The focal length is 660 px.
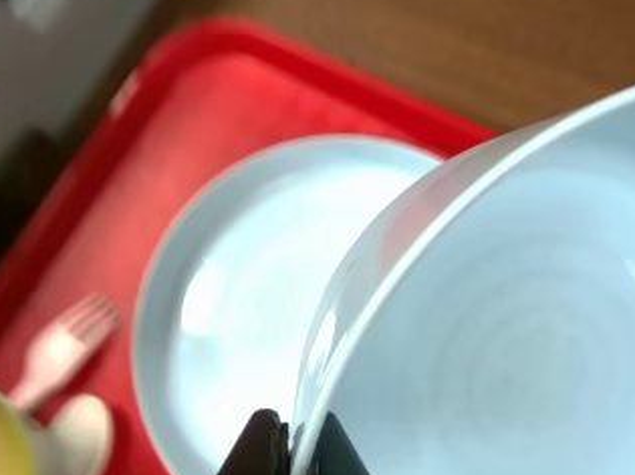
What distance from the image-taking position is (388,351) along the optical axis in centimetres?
12.9

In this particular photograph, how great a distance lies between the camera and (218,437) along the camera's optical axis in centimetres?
30.0

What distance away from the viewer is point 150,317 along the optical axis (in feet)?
1.007

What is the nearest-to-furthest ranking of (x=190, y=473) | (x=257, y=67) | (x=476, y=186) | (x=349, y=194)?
(x=476, y=186) < (x=190, y=473) < (x=349, y=194) < (x=257, y=67)

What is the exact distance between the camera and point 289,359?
30.5cm

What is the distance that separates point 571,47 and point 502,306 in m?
0.242

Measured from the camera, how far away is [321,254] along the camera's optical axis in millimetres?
313

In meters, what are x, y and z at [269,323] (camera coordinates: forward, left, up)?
(0.310, 0.023, -0.040)

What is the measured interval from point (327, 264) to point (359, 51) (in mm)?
118

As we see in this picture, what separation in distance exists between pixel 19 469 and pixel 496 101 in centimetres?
26.9

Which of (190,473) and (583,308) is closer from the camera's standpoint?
(583,308)

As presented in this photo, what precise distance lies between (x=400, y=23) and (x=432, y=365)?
0.255m

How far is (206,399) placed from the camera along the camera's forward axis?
1.000 feet

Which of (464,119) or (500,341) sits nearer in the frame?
(500,341)

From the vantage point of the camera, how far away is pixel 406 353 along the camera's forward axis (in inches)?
5.12

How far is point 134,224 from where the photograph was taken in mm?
337

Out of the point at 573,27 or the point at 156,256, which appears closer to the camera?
the point at 156,256

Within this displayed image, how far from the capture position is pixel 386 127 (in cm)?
32.9

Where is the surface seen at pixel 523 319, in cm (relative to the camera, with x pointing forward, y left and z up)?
(13.4, -4.1, -1.6)

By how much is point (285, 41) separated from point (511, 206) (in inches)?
9.38

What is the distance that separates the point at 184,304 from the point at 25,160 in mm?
125

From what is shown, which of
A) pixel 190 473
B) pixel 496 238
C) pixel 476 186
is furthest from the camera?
pixel 190 473

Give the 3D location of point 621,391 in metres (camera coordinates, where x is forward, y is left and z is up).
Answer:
(0.142, -0.064, -0.032)
